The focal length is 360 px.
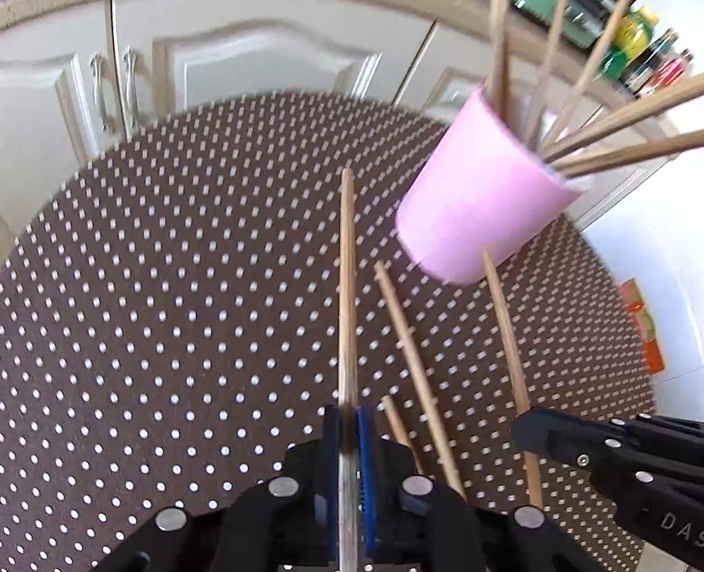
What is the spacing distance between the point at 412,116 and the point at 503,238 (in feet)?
0.589

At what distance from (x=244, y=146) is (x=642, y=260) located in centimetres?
105.5

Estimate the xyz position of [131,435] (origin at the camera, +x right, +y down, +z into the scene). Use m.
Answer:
(-0.103, 0.067, 0.135)

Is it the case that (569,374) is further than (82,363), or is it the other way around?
(569,374)

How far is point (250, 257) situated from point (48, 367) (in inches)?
5.03

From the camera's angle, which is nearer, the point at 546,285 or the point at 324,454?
the point at 324,454

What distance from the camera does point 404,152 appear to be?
0.915 ft

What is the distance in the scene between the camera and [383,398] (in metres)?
0.181

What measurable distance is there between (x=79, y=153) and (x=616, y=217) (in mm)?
1290

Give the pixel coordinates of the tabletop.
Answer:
(135,343)

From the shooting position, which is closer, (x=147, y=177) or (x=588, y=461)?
(x=588, y=461)

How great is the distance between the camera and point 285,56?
40.0 centimetres

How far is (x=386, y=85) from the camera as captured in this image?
0.472 m

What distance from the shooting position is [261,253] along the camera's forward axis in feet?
0.650

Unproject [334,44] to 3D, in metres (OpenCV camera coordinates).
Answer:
(-0.021, -0.316, 0.396)

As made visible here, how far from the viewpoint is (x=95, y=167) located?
189mm

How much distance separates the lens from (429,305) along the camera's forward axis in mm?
217

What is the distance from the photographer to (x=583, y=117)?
543mm
